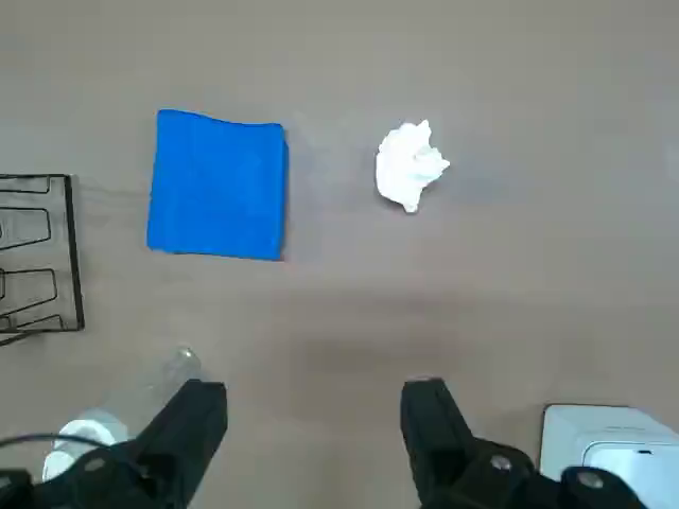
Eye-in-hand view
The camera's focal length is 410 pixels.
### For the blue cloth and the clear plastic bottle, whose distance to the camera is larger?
the blue cloth

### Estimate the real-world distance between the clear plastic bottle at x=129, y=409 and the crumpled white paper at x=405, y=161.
approx. 44.3 cm

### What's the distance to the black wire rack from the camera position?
approx. 59.6 cm

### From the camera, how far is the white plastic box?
approx. 49.3 cm

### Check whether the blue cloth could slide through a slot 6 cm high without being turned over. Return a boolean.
true

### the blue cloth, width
approx. 17.7 cm

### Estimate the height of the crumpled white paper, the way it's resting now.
approx. 1.8 cm

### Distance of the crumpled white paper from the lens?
approx. 55.1 cm

